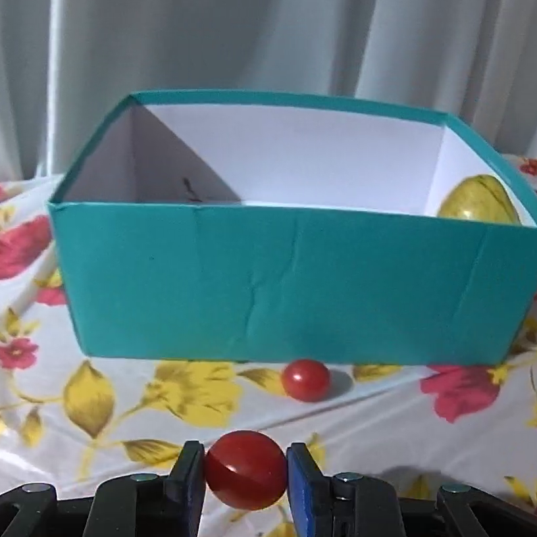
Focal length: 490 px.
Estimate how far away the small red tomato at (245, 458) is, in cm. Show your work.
Actual size ≈ 2.4 cm
Edge pixels: (245, 430), (245, 511)
Size in pixels = 511 - 430 = 81 px
Distance = focal length × actual size / size in pixels = 490 × 2.4 / 81 = 14.5 cm
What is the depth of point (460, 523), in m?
0.078
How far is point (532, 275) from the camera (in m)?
0.253
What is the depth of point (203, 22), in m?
0.416
